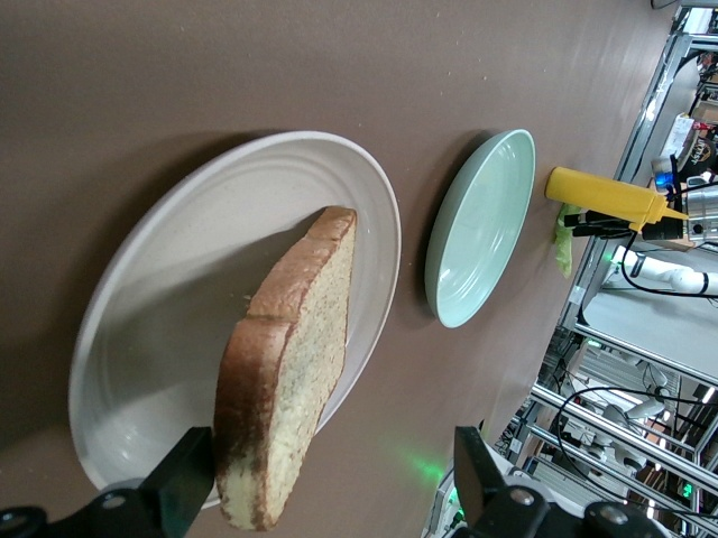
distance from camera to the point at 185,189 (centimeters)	14.7
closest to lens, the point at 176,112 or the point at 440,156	point at 176,112
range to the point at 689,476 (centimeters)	124.5
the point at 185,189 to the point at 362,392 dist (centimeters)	28.1
